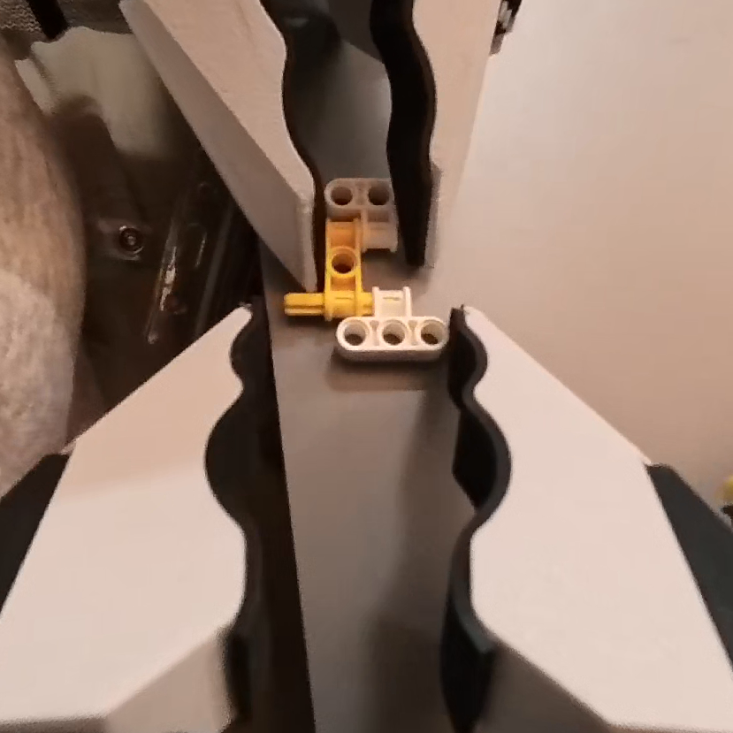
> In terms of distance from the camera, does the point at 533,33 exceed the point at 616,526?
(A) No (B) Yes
B
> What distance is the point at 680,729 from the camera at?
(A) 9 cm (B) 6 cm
B
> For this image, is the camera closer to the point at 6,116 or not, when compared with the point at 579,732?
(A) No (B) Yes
A
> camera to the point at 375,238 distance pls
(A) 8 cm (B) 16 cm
B
